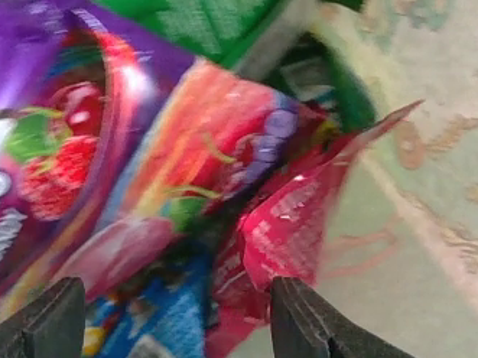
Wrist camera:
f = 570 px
The red packet located at <276, 241>, relative to the gripper: left side or right side?
Right
How much further along its pointing direction must the tool tip go to reach the level of the red packet located at <276, 241>, in m?
0.015 m
